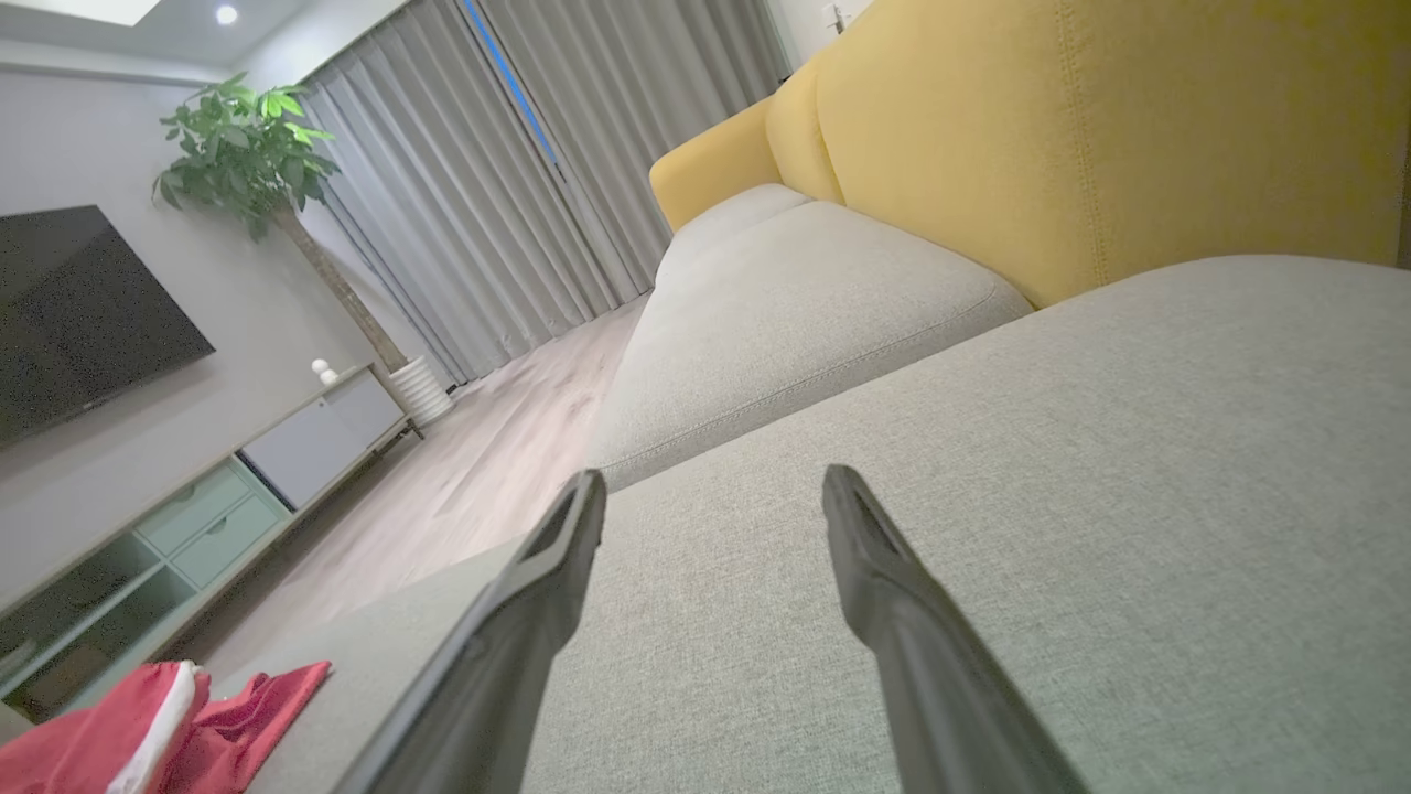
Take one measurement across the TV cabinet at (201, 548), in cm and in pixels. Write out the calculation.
Real size ≈ 36.4 cm
Endpoints: (163, 496), (228, 586)
Size in pixels = √((228 − 163)² + (586 − 496)²) = 111 px
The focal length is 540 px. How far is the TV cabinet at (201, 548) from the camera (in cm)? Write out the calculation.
Depth = focal length × real size ÷ size in pixels = 540 × 36.4 ÷ 111 = 177.1 cm
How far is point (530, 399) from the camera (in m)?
2.618
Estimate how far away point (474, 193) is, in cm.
341.0
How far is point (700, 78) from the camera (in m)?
3.103
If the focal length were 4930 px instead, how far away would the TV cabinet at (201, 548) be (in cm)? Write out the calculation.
Depth = focal length × real size ÷ size in pixels = 4930 × 36.4 ÷ 111 = 1616.7 cm
